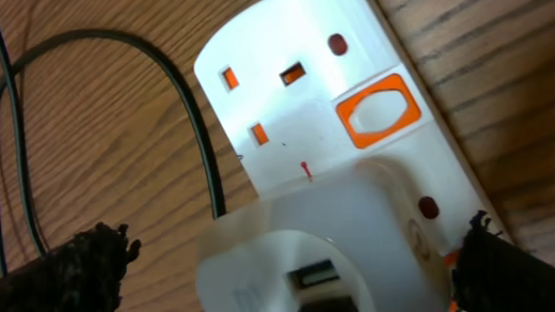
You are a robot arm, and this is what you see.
Q1. Give the lateral move that would center the gripper on the white adapter at pixel (373, 198). [millimeters]
A1. right by 18mm

Q2. how far up or down should you move the gripper, in its own frame, to line up on the white adapter at pixel (373, 198)? [millimeters]
A2. up by 21mm

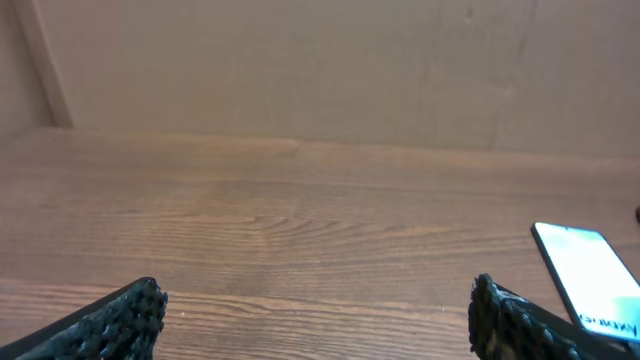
Q3. Give the lateral move that would center the gripper on the phone. [millimeters]
A3. right by 271mm

